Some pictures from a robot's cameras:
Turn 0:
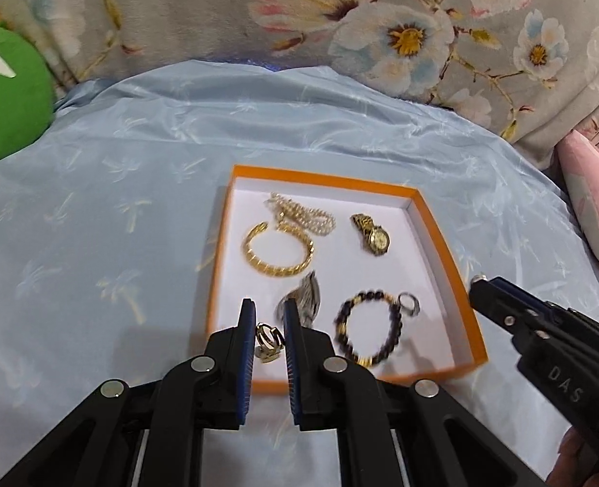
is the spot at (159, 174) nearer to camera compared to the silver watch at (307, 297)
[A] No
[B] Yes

[A] No

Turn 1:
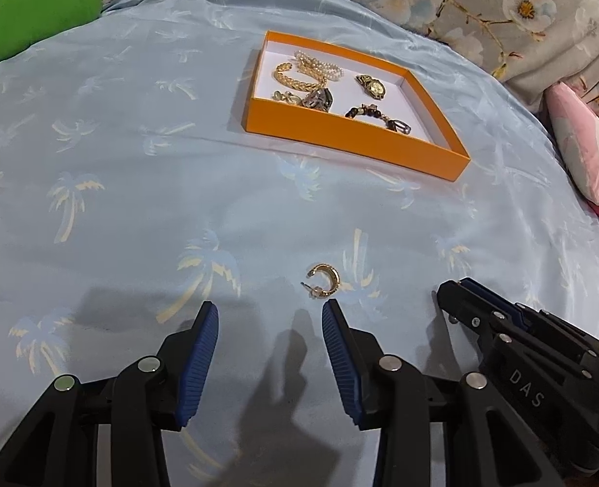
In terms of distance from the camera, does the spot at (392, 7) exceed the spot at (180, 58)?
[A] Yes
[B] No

[A] Yes

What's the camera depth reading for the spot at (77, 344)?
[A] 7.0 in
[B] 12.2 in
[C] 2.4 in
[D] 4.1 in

[D] 4.1 in

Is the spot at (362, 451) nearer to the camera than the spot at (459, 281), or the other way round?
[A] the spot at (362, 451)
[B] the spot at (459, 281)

[A] the spot at (362, 451)

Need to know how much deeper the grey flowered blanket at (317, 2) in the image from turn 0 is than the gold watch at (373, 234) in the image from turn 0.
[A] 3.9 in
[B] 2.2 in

[B] 2.2 in

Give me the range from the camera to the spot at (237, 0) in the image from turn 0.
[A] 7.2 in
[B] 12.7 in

[B] 12.7 in

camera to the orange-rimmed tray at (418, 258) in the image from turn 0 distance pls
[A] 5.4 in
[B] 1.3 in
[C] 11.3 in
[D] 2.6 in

[C] 11.3 in

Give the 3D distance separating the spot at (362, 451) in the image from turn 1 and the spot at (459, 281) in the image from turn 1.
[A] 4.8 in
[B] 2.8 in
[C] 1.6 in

[A] 4.8 in

